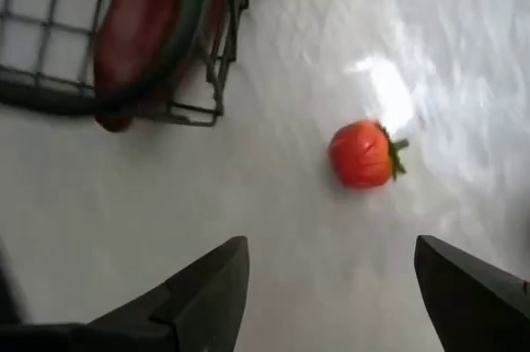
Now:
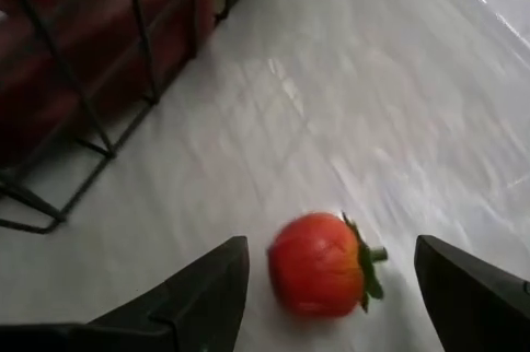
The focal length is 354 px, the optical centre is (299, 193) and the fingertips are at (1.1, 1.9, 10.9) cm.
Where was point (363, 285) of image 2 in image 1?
[391, 168]
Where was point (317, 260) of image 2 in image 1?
[359, 157]
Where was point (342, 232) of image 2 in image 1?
[377, 136]
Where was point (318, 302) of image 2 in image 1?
[360, 181]
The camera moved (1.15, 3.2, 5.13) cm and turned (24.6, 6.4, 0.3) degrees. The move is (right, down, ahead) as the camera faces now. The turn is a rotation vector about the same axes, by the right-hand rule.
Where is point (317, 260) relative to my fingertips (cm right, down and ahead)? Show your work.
Same point in image 1: (359, 157)
Lens distortion: small
With the camera's turn undone = (359, 157) rotated by (-24.6, -6.4, -0.3) degrees = (321, 313)
Shift in y = 313 - 260 = 53 px
Pixels from centre = 313 - 193 = 120 px
Depth = (focal length * move down - pixels from centre * move ahead) / shift = (354 * 3.2 - 120 * 5.13) / 53 = (1132.8 - 615.6) / 53 = 517.2 / 53 = 9.8 cm
Right of the camera = (x - centre x) * depth / focal length = (317 - 299) * 9.8 / 354 = 0.5 cm
Down from the camera = (y - centre y) * depth / focal length = (260 - 193) * 9.8 / 354 = 1.9 cm
From the fingertips = (right, down, depth) - fingertips = (0.5, 1.9, 9.8) - (1.1, 1.9, 10.9) = (-0.6, 0.0, -1.1) cm
If I closed now, would that point be between the fingertips? yes
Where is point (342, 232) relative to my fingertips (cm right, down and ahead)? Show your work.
Same point in image 1: (377, 136)
Lens distortion: small
With the camera's turn undone = (377, 136) rotated by (-24.6, -6.4, -0.3) degrees = (337, 290)
Shift in y = 290 - 232 = 58 px
Pixels from centre = 290 - 193 = 97 px
Depth = (focal length * move down - pixels from centre * move ahead) / shift = (354 * 3.2 - 97 * 5.13) / 58 = (1132.8 - 497.61) / 58 = 635.19 / 58 = 11.0 cm
Right of the camera = (x - centre x) * depth / focal length = (342 - 299) * 11.0 / 354 = 1.3 cm
Down from the camera = (y - centre y) * depth / focal length = (232 - 193) * 11.0 / 354 = 1.2 cm
From the fingertips = (right, down, depth) - fingertips = (1.3, 1.2, 11.0) - (1.1, 1.9, 10.9) = (0.2, -0.7, 0.1) cm
If I closed now, would that point be between the fingertips? yes
